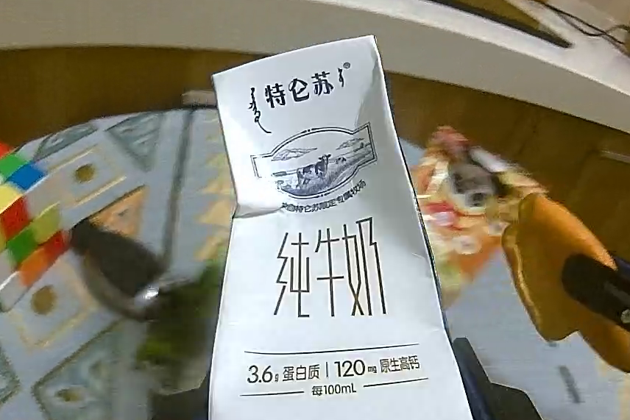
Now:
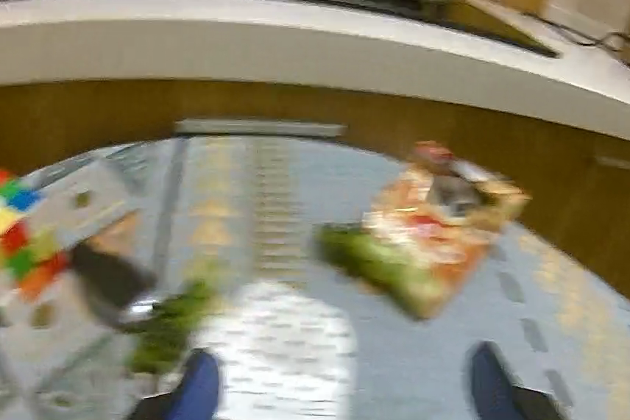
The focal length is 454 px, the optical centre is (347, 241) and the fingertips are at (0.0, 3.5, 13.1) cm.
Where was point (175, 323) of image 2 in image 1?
[188, 311]
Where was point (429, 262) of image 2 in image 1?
[447, 252]
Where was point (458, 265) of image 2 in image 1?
[476, 256]
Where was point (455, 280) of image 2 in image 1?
[472, 272]
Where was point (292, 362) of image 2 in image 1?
[315, 355]
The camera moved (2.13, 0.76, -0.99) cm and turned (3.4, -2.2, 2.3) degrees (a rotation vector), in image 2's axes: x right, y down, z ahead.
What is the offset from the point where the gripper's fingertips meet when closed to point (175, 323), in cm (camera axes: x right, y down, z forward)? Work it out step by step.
Same point in image 1: (188, 311)
Lens distortion: too large to triangulate
Depth by eye ≈ 20.6 cm
Right of the camera ≈ -8.3 cm
Down from the camera ≈ 4.0 cm
From the fingertips = (right, down, depth) - fingertips = (-8.3, 4.0, 20.6) - (0.0, 3.5, 13.1) = (-8.3, 0.5, 7.5) cm
Between the fingers? no
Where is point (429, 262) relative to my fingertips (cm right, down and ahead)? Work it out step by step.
Same point in image 1: (447, 252)
Lens distortion: small
Corrected for the turn = (447, 252) rotated by (-3.4, 2.2, -2.3) degrees = (467, 275)
Shift in x = 467 - 429 = 38 px
Pixels from centre = 467 - 347 = 120 px
Depth = (focal length · move right - pixels from centre · move ahead) / shift = (454 · 2.13 - 120 · (-0.99)) / 38 = (967.02 - (-118.8)) / 38 = 1085.82 / 38 = 28.6 cm
Right of the camera = (x - centre x) · depth / focal length = (429 - 347) · 28.6 / 454 = 5.2 cm
Down from the camera = (y - centre y) · depth / focal length = (262 - 241) · 28.6 / 454 = 1.3 cm
From the fingertips = (right, down, depth) - fingertips = (5.2, 1.3, 28.6) - (0.0, 3.5, 13.1) = (5.2, -2.2, 15.5) cm
Between the fingers? no
